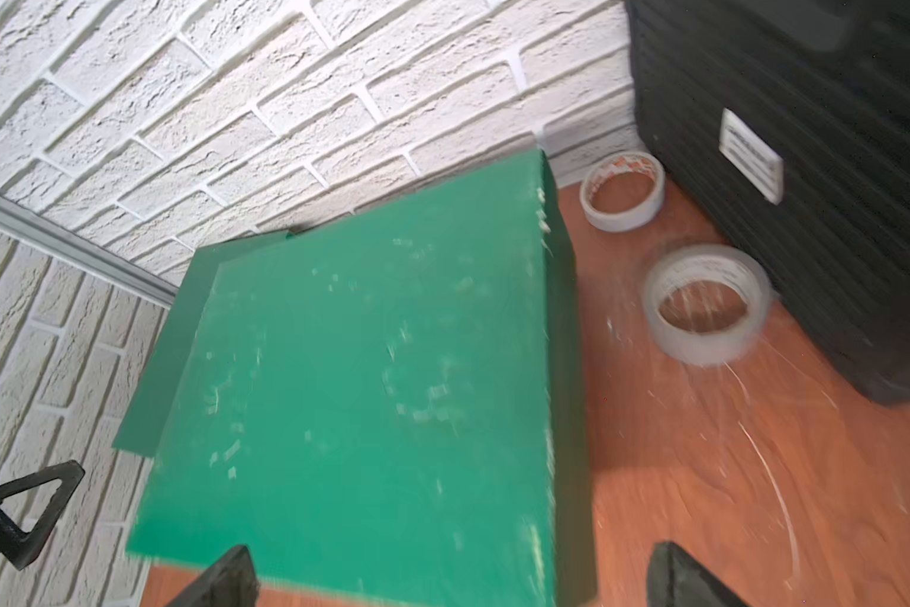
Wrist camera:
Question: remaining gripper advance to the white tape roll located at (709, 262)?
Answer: 30.9 centimeters

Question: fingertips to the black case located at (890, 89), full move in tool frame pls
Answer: 18.8 centimeters to the right / 10.3 centimeters up / 14.1 centimeters forward

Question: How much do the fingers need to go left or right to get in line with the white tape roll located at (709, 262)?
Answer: 23.5 centimeters to the right

